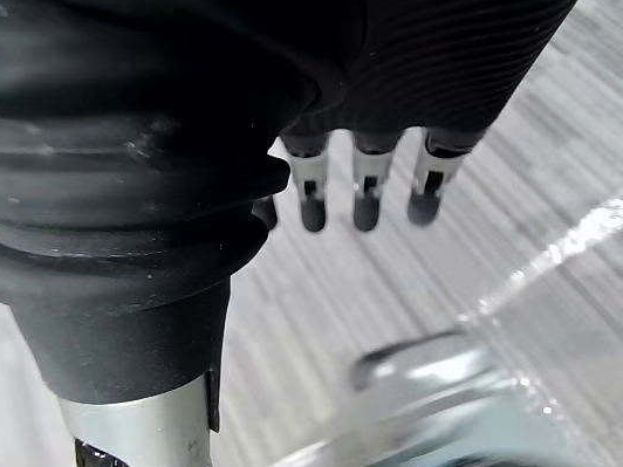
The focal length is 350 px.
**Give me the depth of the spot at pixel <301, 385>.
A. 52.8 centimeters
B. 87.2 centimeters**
A

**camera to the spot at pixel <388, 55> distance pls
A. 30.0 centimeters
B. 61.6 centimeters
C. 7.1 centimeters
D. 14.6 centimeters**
C

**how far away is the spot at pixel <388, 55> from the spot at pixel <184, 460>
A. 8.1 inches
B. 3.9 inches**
B

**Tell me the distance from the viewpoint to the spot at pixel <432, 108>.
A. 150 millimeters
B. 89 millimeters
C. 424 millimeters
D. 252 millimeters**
B

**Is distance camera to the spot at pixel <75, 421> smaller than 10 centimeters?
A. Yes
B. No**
A

